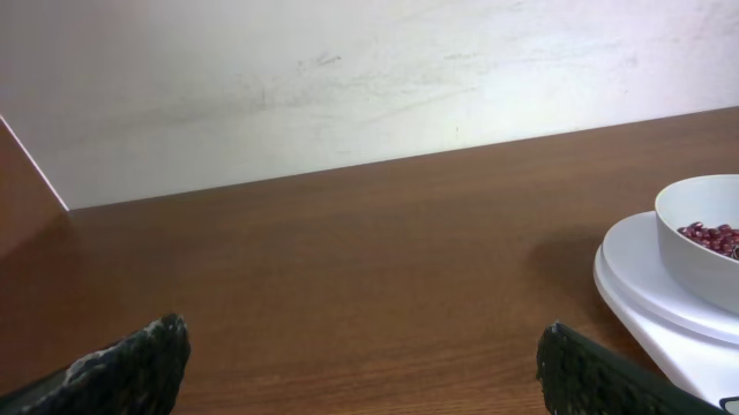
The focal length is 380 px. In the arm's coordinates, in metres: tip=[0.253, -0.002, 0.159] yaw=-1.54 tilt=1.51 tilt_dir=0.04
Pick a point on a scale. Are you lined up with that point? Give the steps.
Scale: at (681, 327)
Where the gripper would land if lowered straight down: below the image
Offset right in the image ≈ 0.181 m
Offset up in the image ≈ 0.107 m
Image right, in the arm's axes = (cos(yaw), sin(yaw)) = (cos(-1.54), sin(-1.54)) = (0.031, -1.000)
Image up, in the arm's axes = (-sin(yaw), cos(yaw)) = (1.000, 0.031)
Move = offset right * image right + offset up * image up = 0.181 * (0.031, -1.000) + 0.107 * (1.000, 0.031) = (0.113, -0.178) m
Target = tip + move = (0.253, -0.002) + (0.113, -0.178) = (0.366, -0.180) m
Distance to move = sqrt(0.113^2 + (-0.178)^2) = 0.211 m
Lined up (within 0.02 m)? 0.211 >= 0.02, so no
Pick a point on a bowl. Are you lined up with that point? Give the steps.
Bowl: at (699, 200)
Where the gripper would land if lowered straight down: below the image
Offset right in the image ≈ 0.241 m
Offset up in the image ≈ 0.190 m
Image right, in the arm's axes = (cos(yaw), sin(yaw)) = (cos(-1.54), sin(-1.54)) = (0.031, -1.000)
Image up, in the arm's axes = (-sin(yaw), cos(yaw)) = (1.000, 0.031)
Move = offset right * image right + offset up * image up = 0.241 * (0.031, -1.000) + 0.190 * (1.000, 0.031) = (0.197, -0.235) m
Target = tip + move = (0.253, -0.002) + (0.197, -0.235) = (0.450, -0.237) m
Distance to move = sqrt(0.197^2 + (-0.235)^2) = 0.307 m
Lined up (within 0.02 m)? 0.307 >= 0.02, so no
